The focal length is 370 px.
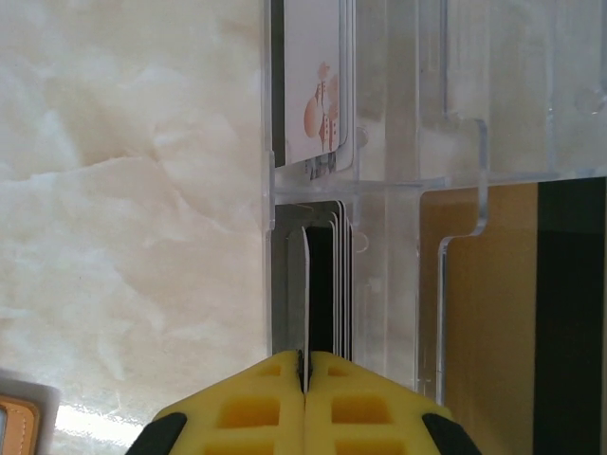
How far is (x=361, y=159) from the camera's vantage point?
15.6cm

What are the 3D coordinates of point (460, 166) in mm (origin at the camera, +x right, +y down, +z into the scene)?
(65, -27, 153)

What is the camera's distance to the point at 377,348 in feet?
0.522

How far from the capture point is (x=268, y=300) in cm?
15.6

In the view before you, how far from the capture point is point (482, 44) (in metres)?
0.151

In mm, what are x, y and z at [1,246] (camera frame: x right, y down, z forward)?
(-126, 6, 153)

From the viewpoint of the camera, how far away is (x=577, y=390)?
7.1 centimetres

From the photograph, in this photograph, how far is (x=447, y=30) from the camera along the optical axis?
0.153m

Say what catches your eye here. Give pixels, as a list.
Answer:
- clear box (418,190)

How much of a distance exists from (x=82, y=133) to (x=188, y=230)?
0.059 meters

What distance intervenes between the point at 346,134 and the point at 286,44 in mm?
54

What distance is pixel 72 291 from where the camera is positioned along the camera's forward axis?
0.508ft

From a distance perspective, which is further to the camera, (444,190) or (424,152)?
(424,152)

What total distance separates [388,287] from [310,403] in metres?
0.099

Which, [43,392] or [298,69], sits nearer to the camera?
[298,69]

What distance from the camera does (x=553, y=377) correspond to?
7.5 centimetres

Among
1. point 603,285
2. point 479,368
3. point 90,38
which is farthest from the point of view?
point 90,38

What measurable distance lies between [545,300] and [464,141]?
9.3cm
